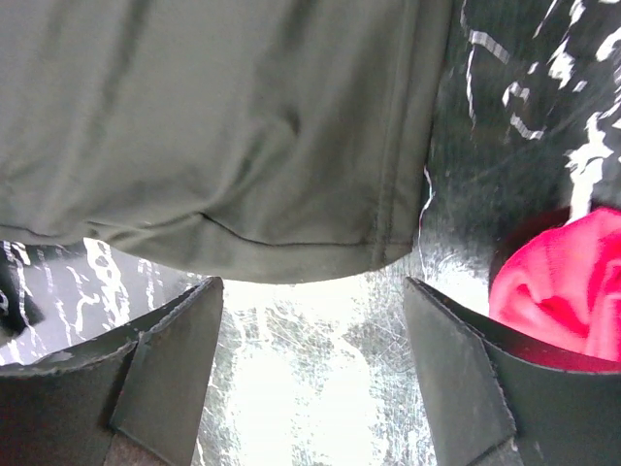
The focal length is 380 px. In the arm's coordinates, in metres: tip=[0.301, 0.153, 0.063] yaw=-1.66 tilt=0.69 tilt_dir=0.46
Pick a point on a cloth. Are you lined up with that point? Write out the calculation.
Cloth: at (555, 293)
Spot straight below the gripper: (348, 250)
Gap right in the picture: about 0.091 m
Gap up in the picture: about -0.005 m
Picture right, in the arm's axes = (cos(yaw), sin(yaw)) = (cos(-1.66), sin(-1.66)) = (-0.089, -0.996)
Picture up, in the arm's axes = (-sin(yaw), cos(yaw)) = (0.996, -0.089)
Move = gap right * picture right + gap up * picture up = 0.091 * (-0.089, -0.996) + (-0.005) * (0.996, -0.089) = (-0.013, -0.090) m
New position = tip + move = (0.301, 0.153) + (-0.013, -0.090) = (0.288, 0.063) m
Length of the move = sqrt((-0.013)^2 + (-0.090)^2) = 0.091 m
Lined up (within 0.02 m)? 0.091 >= 0.02, so no
